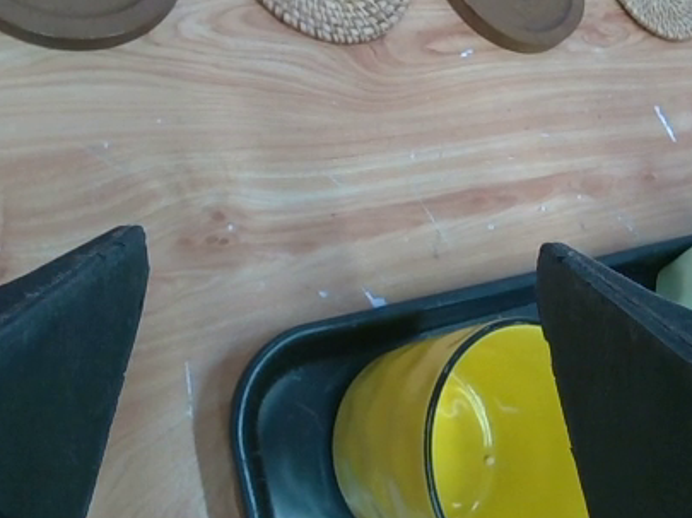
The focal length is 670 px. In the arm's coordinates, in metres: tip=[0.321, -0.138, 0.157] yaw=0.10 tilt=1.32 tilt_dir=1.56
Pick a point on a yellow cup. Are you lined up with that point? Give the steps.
Yellow cup: pixel (451, 447)
Spot straight below the gripper: (199, 344)
Gap right in the image ~ 0.115 m
Gap up in the image ~ -0.036 m
Image right, in the arm's axes = (cos(yaw), sin(yaw)) = (cos(0.10), sin(0.10)) = (0.995, 0.100)
Image up, in the arm's axes = (-sin(yaw), cos(yaw)) = (-0.100, 0.995)
Move = gap right * image right + gap up * image up = 0.115 * (0.995, 0.100) + (-0.036) * (-0.100, 0.995) = (0.118, -0.024) m
Goal = tip + move = (0.321, -0.138) + (0.118, -0.024) = (0.439, -0.162) m
Length of the move = sqrt(0.118**2 + (-0.024)**2) = 0.120 m
Lined up (within 0.02 m)? 0.120 >= 0.02, so no
